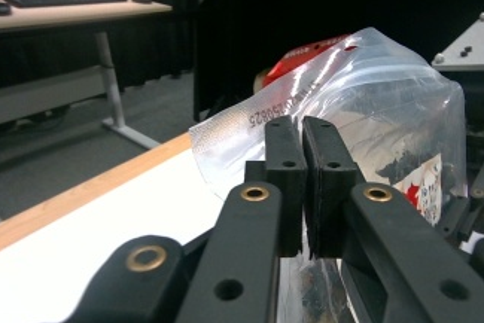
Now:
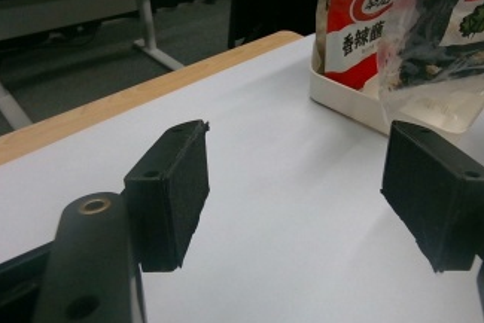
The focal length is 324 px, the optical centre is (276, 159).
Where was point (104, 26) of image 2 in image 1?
[73, 108]
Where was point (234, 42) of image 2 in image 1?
[199, 113]
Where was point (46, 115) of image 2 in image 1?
[11, 203]
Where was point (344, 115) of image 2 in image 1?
hidden
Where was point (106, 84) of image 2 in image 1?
[75, 165]
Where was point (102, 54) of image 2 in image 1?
[70, 136]
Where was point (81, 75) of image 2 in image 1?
[49, 158]
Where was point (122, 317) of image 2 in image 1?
on the gripper
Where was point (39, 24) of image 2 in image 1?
[6, 115]
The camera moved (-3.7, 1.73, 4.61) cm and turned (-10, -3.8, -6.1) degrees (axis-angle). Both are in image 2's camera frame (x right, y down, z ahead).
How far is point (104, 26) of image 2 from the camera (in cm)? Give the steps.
Same point in image 1: (73, 108)
Lens distortion: small
With the camera's turn undone = (73, 108) rotated by (10, 3.8, 6.1) degrees = (102, 30)
Shift in y = 30 - 26 = 4 px, too small to triangulate
Depth ≈ 208.9 cm
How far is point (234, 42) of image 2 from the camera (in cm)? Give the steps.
Same point in image 1: (199, 113)
Lens distortion: small
With the camera's turn undone = (199, 113) rotated by (10, 3.8, 6.1) degrees = (227, 47)
Shift in x = 227 - 234 = -7 px, too small to triangulate
Depth ≈ 160.0 cm
